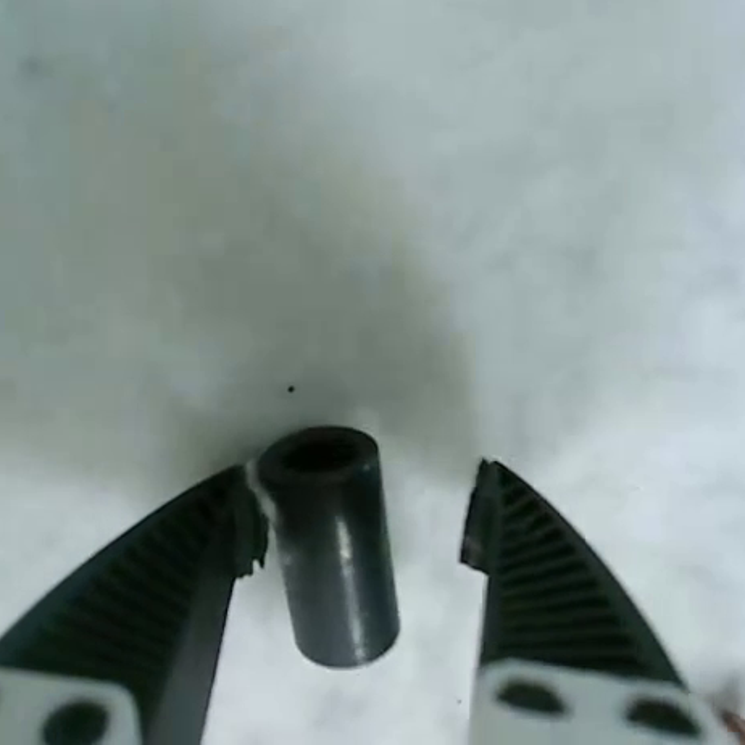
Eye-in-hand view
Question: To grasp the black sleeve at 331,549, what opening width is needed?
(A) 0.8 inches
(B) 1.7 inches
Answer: A

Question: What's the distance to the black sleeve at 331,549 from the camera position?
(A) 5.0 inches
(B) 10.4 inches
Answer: A

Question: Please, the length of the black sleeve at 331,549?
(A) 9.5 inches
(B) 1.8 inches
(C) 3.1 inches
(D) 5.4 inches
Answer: B

